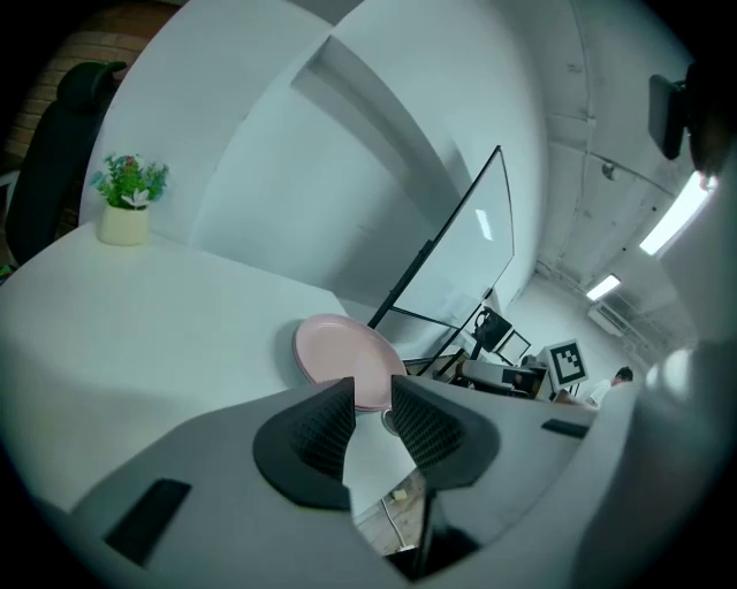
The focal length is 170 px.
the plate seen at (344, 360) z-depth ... 36.4 centimetres
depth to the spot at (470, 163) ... 69.8 centimetres
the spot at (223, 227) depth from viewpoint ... 48.7 centimetres
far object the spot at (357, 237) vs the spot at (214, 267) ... the spot at (357, 237)
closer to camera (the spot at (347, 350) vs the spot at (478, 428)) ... the spot at (478, 428)
